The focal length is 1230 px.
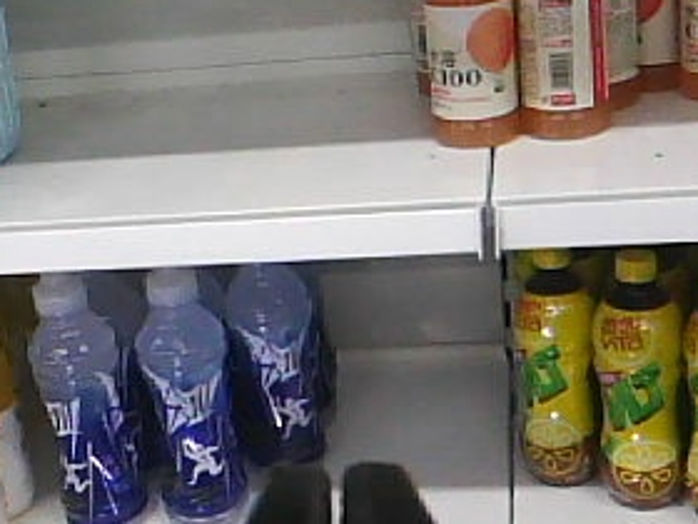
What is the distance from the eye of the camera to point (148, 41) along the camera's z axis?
1144 millimetres

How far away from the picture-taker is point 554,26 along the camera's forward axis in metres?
0.85

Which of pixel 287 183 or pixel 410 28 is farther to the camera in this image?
pixel 410 28

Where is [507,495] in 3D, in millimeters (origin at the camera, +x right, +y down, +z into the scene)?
(128, 190, 1015)

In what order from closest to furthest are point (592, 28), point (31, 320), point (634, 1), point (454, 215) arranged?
point (454, 215), point (592, 28), point (634, 1), point (31, 320)

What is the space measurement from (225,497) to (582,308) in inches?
12.71

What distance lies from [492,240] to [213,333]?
0.27 m

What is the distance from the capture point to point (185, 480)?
0.99m

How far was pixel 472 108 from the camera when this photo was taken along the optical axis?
2.900 ft

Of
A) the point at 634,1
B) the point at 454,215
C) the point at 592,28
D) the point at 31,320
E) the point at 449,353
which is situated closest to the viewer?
the point at 454,215

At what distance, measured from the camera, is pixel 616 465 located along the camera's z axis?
965 millimetres

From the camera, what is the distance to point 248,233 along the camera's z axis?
2.698ft

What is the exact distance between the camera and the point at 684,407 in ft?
3.12

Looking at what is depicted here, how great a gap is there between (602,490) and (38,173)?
0.51 metres

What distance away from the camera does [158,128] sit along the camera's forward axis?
103.1cm

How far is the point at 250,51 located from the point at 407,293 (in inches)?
11.24

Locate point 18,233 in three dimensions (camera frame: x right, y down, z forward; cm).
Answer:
(-22.6, -1.9, 84.7)

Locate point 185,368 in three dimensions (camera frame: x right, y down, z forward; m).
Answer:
(-0.126, 0.082, 0.958)

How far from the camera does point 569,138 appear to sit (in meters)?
0.89

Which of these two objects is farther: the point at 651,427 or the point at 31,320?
the point at 31,320

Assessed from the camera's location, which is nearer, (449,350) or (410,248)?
(410,248)

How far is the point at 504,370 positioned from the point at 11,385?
1.508 feet

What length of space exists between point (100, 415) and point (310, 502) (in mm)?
905
